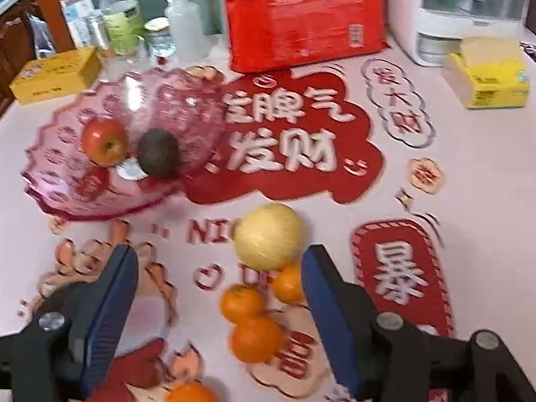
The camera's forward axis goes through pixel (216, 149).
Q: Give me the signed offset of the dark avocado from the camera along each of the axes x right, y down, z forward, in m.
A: (-0.071, -0.008, 0.414)
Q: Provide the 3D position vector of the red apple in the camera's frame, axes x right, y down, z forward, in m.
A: (-0.150, -0.024, 0.444)
